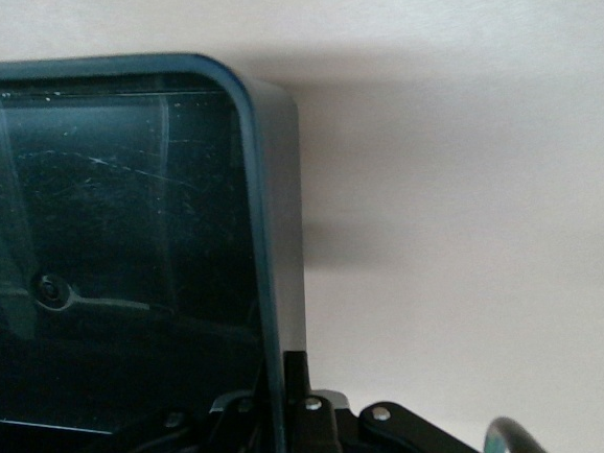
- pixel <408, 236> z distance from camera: 25.4 centimeters.
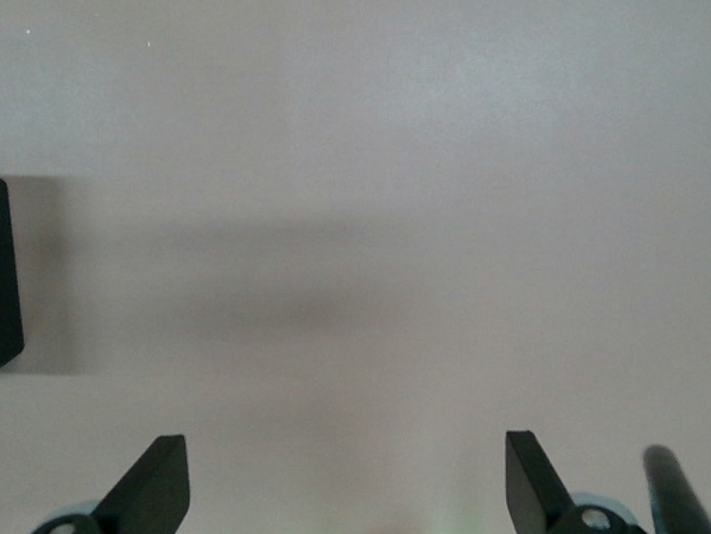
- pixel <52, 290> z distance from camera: 68.8 centimeters.
